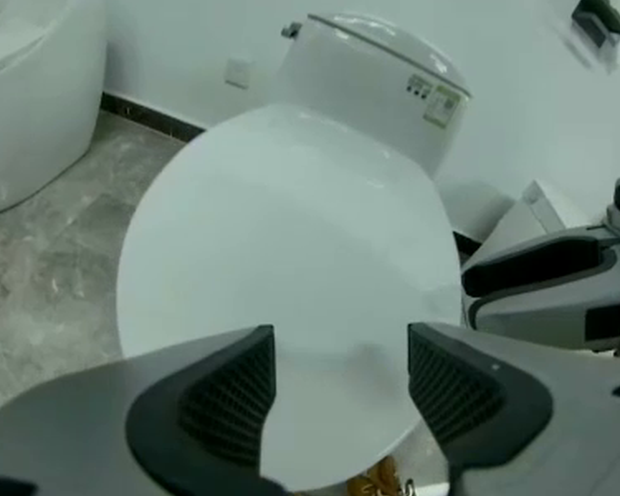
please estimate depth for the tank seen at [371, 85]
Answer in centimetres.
40.4 cm
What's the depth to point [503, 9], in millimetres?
377 mm
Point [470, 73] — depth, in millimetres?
549 mm
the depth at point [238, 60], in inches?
26.9 in
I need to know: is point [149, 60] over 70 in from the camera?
no
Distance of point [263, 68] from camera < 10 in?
no
